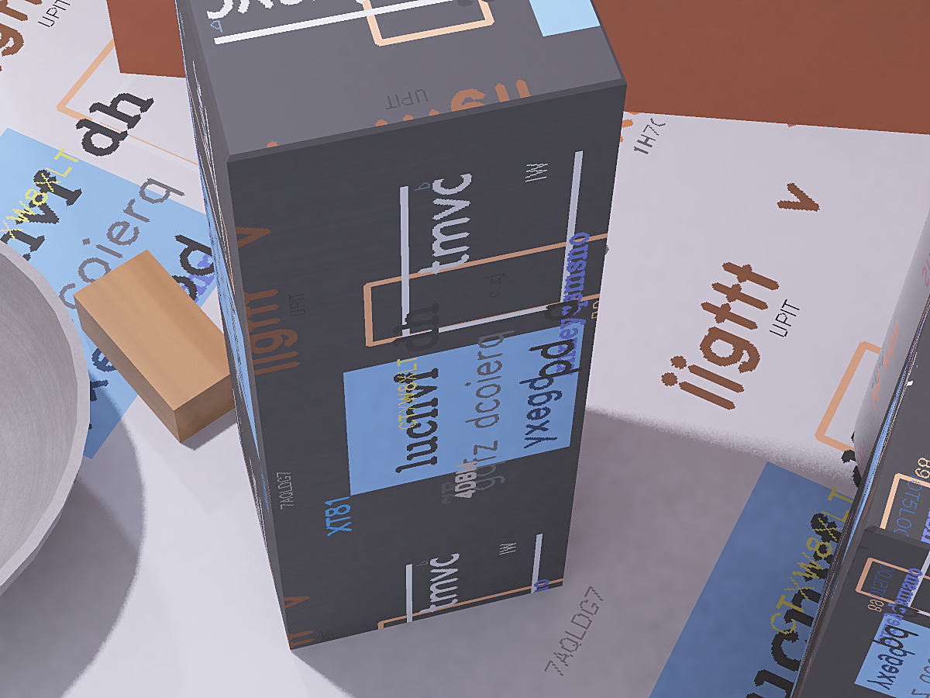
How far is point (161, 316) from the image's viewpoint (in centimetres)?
52.6

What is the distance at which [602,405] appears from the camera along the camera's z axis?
53.2cm

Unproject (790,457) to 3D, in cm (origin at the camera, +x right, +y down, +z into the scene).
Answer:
(8.5, 2.9, 52.4)

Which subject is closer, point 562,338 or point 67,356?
point 562,338

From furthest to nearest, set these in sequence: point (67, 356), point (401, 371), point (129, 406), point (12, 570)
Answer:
1. point (129, 406)
2. point (67, 356)
3. point (12, 570)
4. point (401, 371)

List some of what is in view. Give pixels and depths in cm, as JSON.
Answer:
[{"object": "block", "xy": [159, 343], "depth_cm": 52.1}]

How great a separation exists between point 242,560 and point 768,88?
204 mm

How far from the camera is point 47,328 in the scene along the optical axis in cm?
50.2

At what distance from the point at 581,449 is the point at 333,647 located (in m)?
0.085

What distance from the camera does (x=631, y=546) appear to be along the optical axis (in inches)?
20.05

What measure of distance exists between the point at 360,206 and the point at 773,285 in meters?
0.228

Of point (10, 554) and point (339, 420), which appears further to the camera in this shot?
point (10, 554)

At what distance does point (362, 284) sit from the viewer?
37.1 cm

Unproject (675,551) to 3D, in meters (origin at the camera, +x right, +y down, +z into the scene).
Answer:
(0.053, 0.051, 0.509)

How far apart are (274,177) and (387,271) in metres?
0.039

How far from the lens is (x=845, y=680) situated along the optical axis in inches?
15.99

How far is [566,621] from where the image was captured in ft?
1.632

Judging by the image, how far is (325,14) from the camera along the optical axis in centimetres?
34.9
